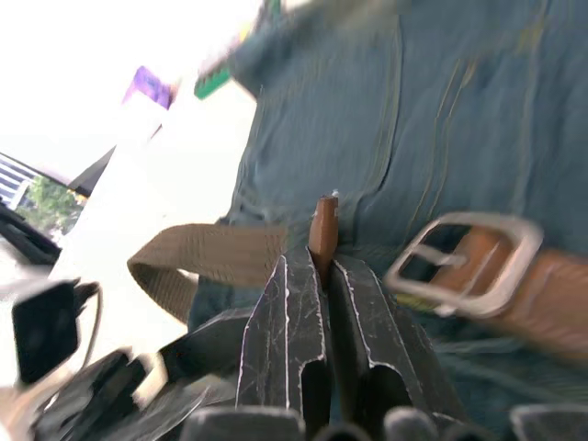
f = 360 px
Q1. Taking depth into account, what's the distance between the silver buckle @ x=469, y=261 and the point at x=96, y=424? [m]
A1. Roughly 0.155 metres in a straight line.

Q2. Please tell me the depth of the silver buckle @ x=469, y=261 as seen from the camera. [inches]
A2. 5.0 inches from the camera.

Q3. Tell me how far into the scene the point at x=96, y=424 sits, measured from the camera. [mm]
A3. Approximately 140 millimetres.

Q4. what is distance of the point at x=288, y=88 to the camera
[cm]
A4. Around 32.6 centimetres.

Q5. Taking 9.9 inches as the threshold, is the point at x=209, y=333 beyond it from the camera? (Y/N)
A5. N

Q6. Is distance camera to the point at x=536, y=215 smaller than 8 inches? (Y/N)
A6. Y

